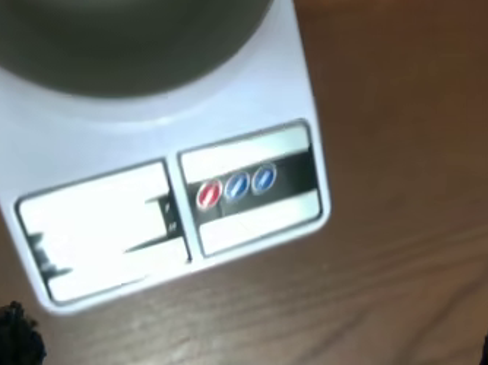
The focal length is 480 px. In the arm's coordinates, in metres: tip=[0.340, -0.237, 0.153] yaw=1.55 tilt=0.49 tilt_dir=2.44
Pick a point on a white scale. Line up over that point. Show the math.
White scale: pixel (152, 186)
Where the gripper would land: (168, 219)
Offset right in the picture ≈ -0.007 m
Offset up in the picture ≈ 0.016 m
Picture right, in the arm's axes = (cos(yaw), sin(yaw)) = (cos(1.55), sin(1.55)) = (0.021, 1.000)
Picture up, in the arm's axes = (-sin(yaw), cos(yaw)) = (-1.000, 0.021)
Move = offset right * picture right + offset up * picture up = -0.007 * (0.021, 1.000) + 0.016 * (-1.000, 0.021) = (-0.016, -0.007) m
Target = tip + move = (0.340, -0.237) + (-0.016, -0.007) = (0.324, -0.244) m
Length of the move = sqrt((-0.016)^2 + (-0.007)^2) = 0.017 m
Lined up already (within 0.02 m)? 0.017 < 0.02, so yes
